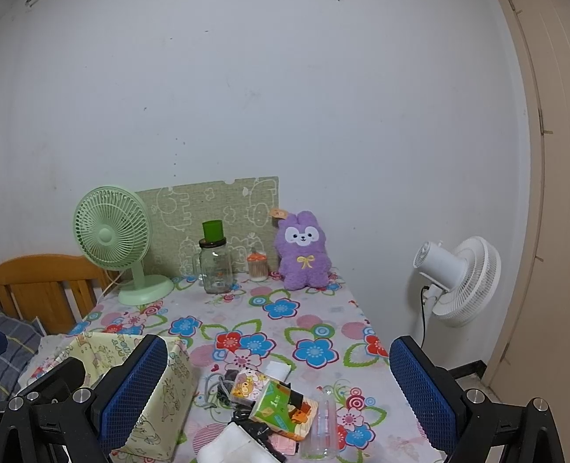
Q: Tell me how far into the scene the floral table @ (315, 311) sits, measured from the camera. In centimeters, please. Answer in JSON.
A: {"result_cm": 57.5}
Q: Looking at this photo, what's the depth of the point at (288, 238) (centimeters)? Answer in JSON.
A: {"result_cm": 71.6}
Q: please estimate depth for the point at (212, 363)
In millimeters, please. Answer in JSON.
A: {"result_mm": 415}
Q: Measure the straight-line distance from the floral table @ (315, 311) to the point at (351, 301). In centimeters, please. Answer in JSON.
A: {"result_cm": 9.6}
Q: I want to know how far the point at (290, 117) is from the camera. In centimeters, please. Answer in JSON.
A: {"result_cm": 72.2}
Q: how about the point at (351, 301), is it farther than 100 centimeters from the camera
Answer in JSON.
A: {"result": false}
